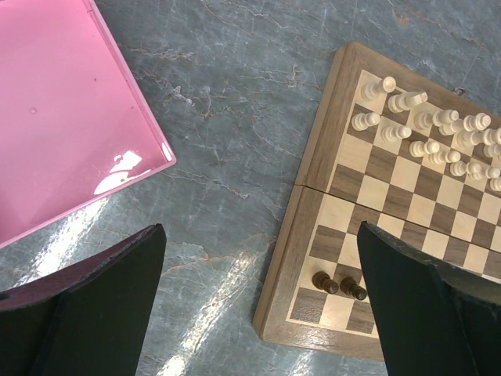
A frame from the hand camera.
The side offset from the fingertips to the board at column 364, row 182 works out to 96 millimeters to the right.
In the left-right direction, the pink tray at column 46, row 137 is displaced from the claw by 166 millimeters to the left.
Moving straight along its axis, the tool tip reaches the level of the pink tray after 115 millimeters.
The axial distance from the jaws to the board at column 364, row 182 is 127 millimeters.
